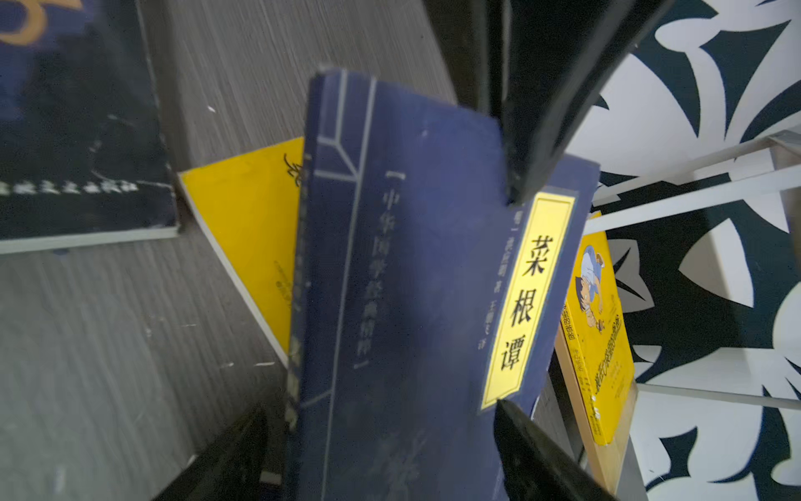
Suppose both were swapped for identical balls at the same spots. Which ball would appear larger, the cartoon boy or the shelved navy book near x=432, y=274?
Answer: the shelved navy book
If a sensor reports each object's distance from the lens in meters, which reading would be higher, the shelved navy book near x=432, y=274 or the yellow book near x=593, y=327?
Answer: the yellow book
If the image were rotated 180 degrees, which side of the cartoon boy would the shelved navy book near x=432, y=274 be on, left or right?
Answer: right
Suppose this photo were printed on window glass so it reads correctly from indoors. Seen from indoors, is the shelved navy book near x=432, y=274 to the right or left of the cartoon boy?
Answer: left
